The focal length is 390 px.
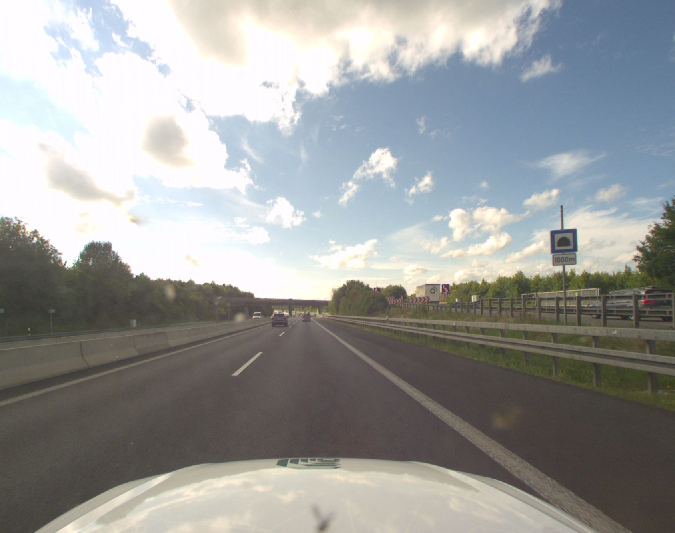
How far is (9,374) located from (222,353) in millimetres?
7654

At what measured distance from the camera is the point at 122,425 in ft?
16.2

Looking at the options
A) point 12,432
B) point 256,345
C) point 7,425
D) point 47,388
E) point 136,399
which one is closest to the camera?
point 12,432

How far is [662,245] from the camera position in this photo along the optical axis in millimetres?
31145

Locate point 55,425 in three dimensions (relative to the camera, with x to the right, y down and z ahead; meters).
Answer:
(-4.00, 2.21, 4.93)

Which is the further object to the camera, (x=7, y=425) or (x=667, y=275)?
(x=667, y=275)

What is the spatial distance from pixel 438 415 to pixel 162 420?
4.04 meters

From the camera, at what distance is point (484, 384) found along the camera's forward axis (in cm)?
820

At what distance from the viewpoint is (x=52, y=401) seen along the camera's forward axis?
6298 millimetres

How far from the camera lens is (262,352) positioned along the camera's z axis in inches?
601

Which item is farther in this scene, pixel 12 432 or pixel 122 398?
pixel 122 398

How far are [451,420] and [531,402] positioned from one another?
1974mm

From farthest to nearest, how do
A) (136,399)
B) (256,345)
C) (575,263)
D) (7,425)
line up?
(256,345)
(575,263)
(136,399)
(7,425)

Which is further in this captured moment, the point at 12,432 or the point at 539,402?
the point at 539,402

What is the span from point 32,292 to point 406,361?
41976 mm

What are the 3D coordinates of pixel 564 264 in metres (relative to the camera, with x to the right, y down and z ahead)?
(8.04, 0.01, 14.85)

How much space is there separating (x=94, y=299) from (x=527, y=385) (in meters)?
53.8

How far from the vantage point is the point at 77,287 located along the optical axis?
4607 centimetres

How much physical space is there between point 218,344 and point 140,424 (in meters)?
15.0

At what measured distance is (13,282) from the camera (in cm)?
3059

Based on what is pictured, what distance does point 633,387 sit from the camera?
793cm

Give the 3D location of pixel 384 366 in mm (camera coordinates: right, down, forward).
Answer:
(1292, 2848, 10984)

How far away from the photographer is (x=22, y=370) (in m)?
8.10
